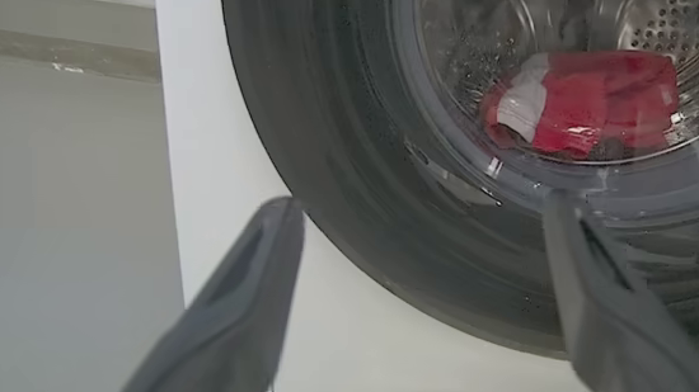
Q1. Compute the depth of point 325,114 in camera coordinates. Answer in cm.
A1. 37.4

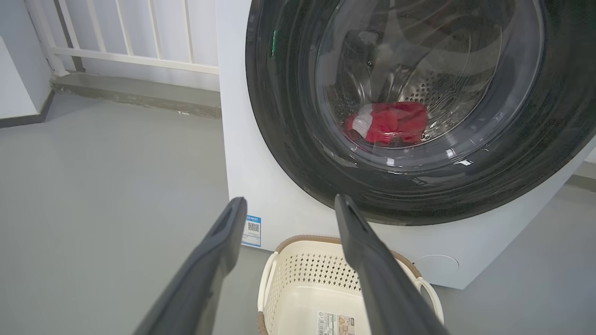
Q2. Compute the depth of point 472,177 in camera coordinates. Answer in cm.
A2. 33.4

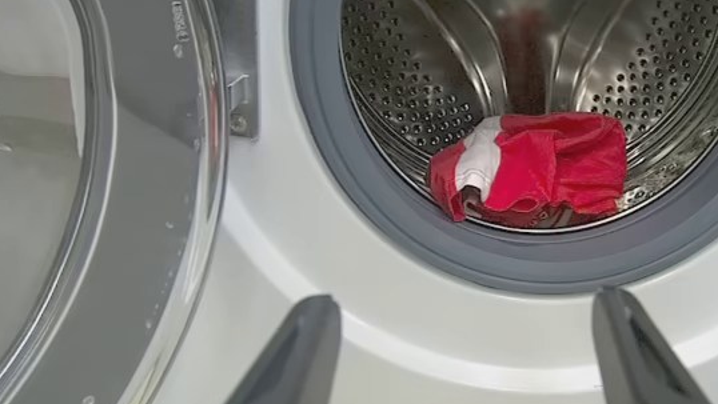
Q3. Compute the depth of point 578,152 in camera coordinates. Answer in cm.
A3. 49.5

